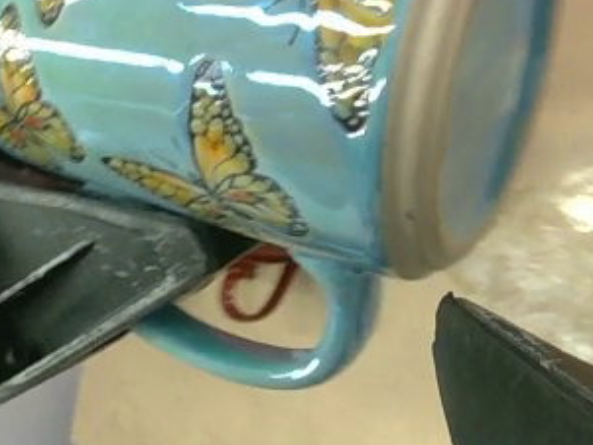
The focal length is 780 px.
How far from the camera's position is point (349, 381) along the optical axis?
511 millimetres

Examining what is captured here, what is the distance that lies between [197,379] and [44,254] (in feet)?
1.53

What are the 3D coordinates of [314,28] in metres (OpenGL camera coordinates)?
(0.002, 0.030, -0.119)

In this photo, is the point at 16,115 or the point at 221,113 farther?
the point at 16,115

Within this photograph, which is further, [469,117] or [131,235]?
[131,235]

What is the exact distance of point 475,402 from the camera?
0.422ft

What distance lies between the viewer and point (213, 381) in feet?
2.08

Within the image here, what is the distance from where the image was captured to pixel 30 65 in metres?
0.15

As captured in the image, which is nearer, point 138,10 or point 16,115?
point 138,10

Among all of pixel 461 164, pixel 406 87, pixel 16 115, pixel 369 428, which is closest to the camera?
pixel 406 87

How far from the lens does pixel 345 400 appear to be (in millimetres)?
510

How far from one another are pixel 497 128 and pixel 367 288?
4.4cm

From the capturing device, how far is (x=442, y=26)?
115 millimetres

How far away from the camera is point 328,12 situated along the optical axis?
0.12 metres

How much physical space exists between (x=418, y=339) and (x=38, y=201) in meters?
0.32

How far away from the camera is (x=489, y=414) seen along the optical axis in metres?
0.12

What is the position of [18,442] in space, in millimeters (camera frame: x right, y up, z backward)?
(-310, -245, -834)

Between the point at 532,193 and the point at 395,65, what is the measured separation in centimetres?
32.7

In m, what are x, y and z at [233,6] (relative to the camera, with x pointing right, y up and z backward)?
(-0.010, 0.035, -0.125)

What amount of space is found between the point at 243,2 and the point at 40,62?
4.9 centimetres

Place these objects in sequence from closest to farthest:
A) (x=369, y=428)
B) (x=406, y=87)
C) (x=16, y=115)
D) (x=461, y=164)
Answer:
(x=406, y=87) < (x=461, y=164) < (x=16, y=115) < (x=369, y=428)

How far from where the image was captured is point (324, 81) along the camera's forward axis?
120 mm

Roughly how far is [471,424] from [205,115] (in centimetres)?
6.8
